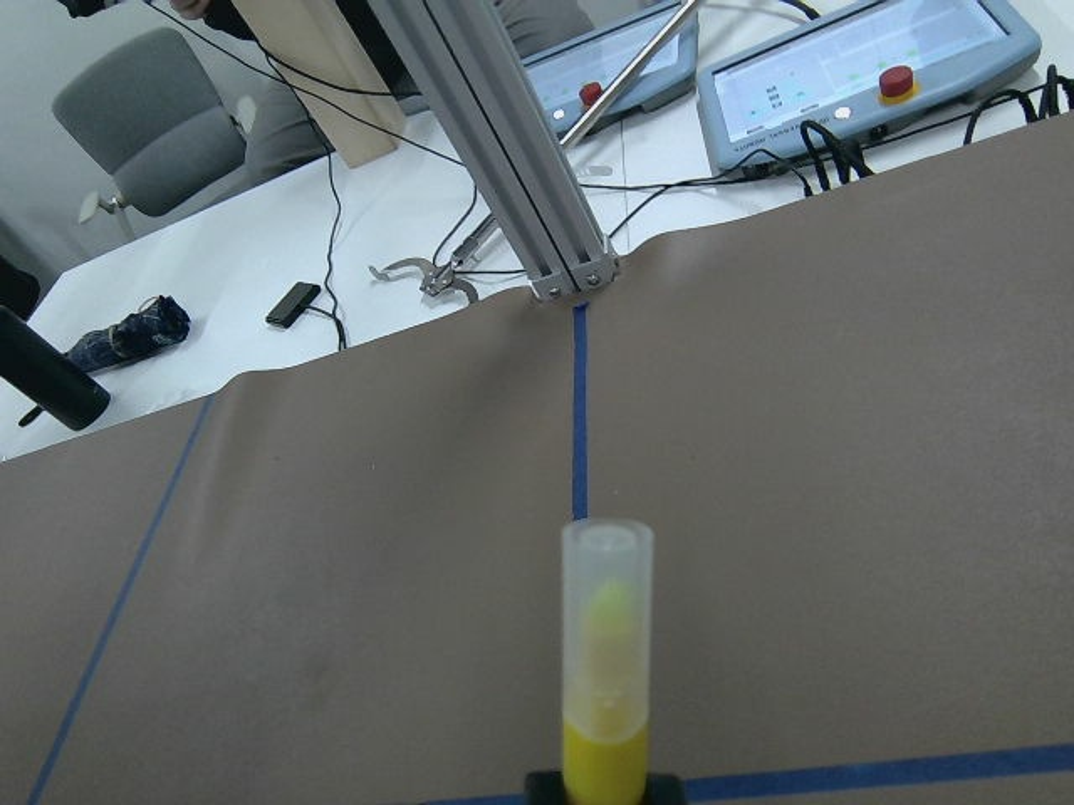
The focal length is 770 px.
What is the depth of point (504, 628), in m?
0.451
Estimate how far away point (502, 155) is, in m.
0.531
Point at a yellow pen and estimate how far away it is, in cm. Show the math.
Location: (606, 552)
Opposite edges: (564, 662), (648, 662)
Size in pixels = 648 − 564 = 84 px
Physical size ≈ 1.5 cm
Depth = focal length × physical size / size in pixels = 770 × 1.5 / 84 = 13.8 cm
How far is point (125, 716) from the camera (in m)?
0.537
